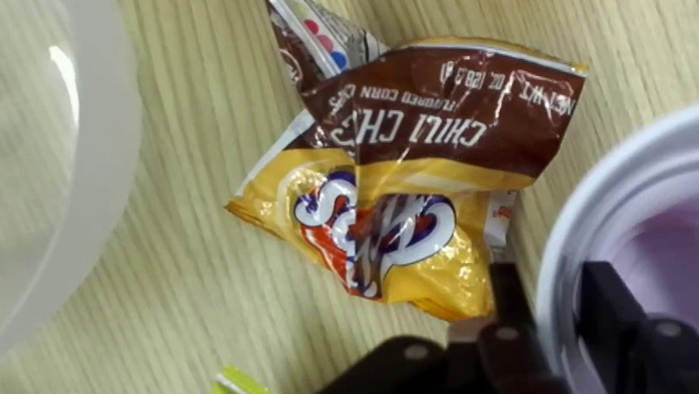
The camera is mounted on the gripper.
<question>Looking at this photo, what's the depth of the spot at column 137, row 147?</question>
<answer>about 27.2 centimetres</answer>
<question>how far apart the spot at column 288, row 103 and the spot at column 343, row 197</question>
<answer>about 6.1 centimetres</answer>
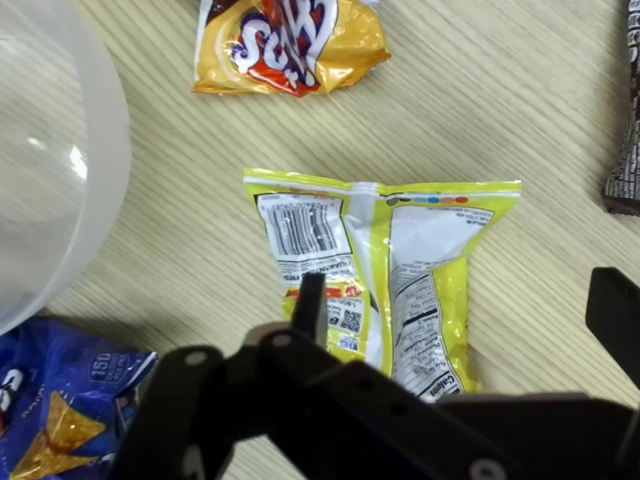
<question>Looking at this photo, what's the depth of the spot at column 275, row 97?</question>
<answer>about 27.4 centimetres</answer>
<question>how far apart the spot at column 465, row 38 and the spot at column 491, row 196</question>
<answer>about 9.1 centimetres</answer>
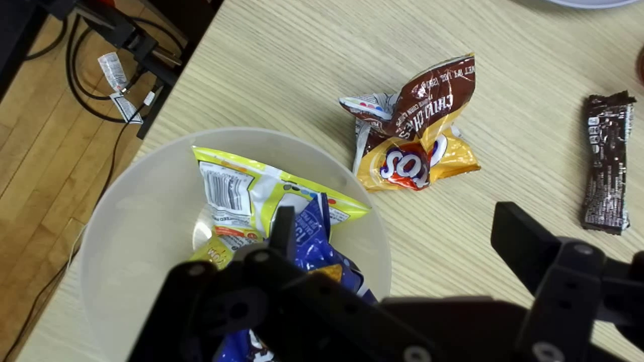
<question>Looking at this photo, what's the depth of the spot at column 141, row 104?</question>
<answer>about 102.5 centimetres</answer>
<question>how far apart the spot at column 53, row 40 and the spot at column 338, row 213</question>
<answer>about 113.3 centimetres</answer>
